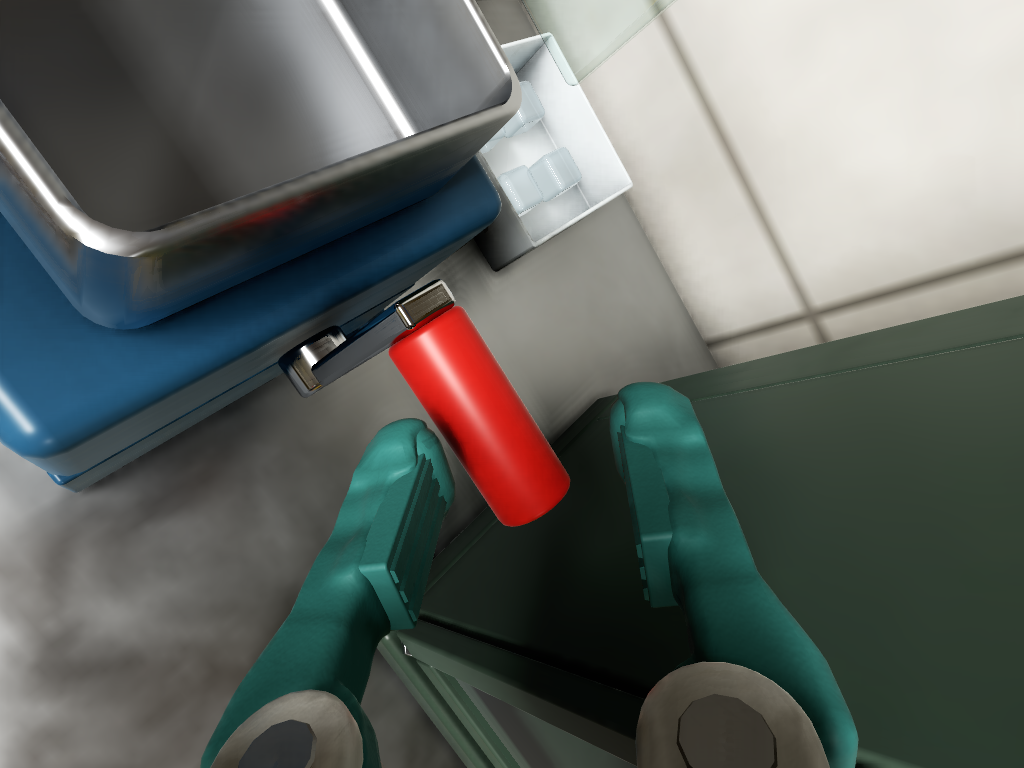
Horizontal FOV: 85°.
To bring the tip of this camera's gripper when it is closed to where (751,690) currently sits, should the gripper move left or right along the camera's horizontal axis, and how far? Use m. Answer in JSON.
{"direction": "right", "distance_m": 0.022}

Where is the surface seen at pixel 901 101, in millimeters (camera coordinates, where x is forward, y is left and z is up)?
(354, -247, 179)

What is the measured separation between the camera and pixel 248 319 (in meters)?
0.144

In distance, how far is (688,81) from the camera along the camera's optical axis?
0.429m

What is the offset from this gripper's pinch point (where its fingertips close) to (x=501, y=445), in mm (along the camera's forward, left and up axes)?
(12, 6, -1)

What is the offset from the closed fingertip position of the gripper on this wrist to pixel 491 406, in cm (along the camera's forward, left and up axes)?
(1.1, 0.9, 0.8)

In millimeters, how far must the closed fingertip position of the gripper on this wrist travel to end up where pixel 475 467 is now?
21

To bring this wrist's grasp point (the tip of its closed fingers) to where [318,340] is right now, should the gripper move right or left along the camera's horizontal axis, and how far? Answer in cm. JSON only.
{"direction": "left", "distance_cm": 6.7}

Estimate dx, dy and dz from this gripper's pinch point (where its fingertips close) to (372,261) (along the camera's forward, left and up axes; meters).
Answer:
(0.046, 0.046, 0.051)

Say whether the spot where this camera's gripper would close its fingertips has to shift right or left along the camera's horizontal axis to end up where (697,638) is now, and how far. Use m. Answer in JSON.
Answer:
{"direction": "right", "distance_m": 0.019}

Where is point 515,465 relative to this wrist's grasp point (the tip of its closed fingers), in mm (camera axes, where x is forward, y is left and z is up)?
(13, 3, -6)

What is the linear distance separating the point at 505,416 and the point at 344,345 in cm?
5.3

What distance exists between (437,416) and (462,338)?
0.020 meters

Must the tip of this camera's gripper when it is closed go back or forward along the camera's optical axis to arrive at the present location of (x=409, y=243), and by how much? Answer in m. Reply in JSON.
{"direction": "forward", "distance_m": 0.054}

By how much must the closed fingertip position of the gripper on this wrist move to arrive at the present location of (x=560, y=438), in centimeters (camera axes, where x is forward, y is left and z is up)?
(28.2, -3.1, -2.6)

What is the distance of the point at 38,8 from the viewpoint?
0.127 m

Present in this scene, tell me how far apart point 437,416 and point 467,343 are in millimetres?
19

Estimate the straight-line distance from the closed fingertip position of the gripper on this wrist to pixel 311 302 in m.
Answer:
0.078

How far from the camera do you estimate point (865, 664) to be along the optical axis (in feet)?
0.435

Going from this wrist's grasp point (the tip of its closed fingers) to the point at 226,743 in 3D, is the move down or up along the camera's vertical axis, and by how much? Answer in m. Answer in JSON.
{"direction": "down", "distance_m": 0.030}
